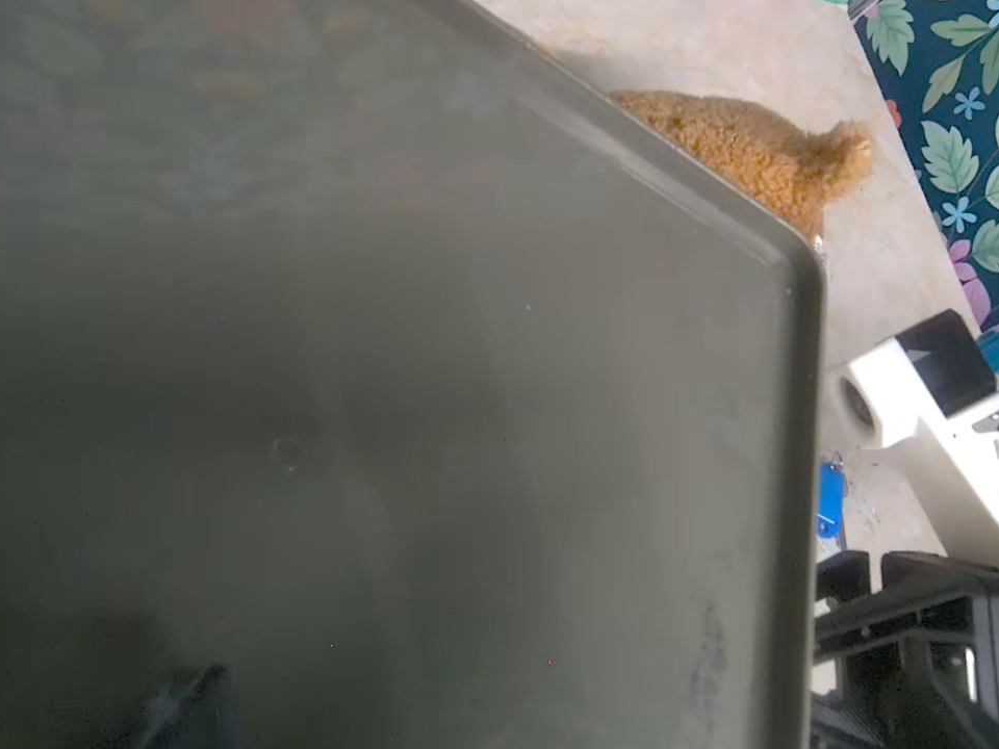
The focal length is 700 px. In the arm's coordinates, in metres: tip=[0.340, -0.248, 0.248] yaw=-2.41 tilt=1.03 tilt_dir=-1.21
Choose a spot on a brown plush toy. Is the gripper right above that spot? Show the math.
Brown plush toy: pixel (789, 166)
Spot straight below the gripper: (490, 701)
Offset right in the image: about 0.169 m
Offset up in the image: about 0.205 m
Image right, in the arm's axes = (cos(yaw), sin(yaw)) = (cos(-2.41), sin(-2.41)) = (-0.744, -0.668)
Image up, in the arm's axes = (-sin(yaw), cos(yaw)) = (0.668, -0.744)
Move = offset right * image right + offset up * image up = 0.169 * (-0.744, -0.668) + 0.205 * (0.668, -0.744) = (0.011, -0.265) m
Goal = tip + move = (0.340, -0.248) + (0.011, -0.265) = (0.351, -0.513) m
Distance to move = sqrt(0.011^2 + (-0.265)^2) = 0.265 m
Lined up (within 0.02 m)? 0.265 >= 0.02, so no
